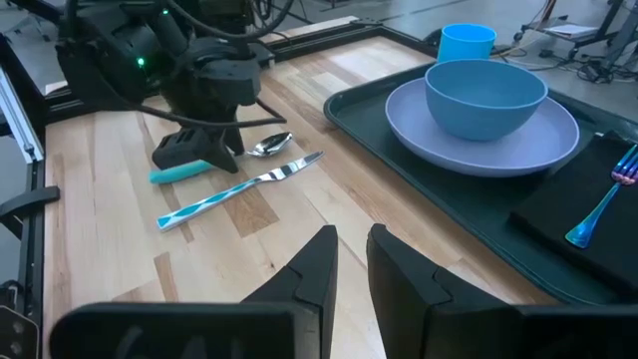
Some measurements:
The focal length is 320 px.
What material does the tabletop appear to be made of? Light-coloured wood.
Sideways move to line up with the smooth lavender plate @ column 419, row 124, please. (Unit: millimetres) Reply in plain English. About 135 mm right, I think.
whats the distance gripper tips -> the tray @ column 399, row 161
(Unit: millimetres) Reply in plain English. It's 342 mm.
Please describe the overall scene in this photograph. A wooden tabletop holds a dark tray with a blue bowl stacked on a lavender plate, a blue cup, and a fork resting on a black cloth. To the left, a black robotic gripper is positioned over a spoon with a teal handle, beside a knife with a blue and white patterned handle. The dark fingers of another gripper are visible in the foreground.
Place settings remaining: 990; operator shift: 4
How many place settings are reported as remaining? There are 990 place settings remaining.
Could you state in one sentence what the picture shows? The picture shows a robotic workspace in which black grippers are positioned around a table bearing cutlery and a tray of tableware.
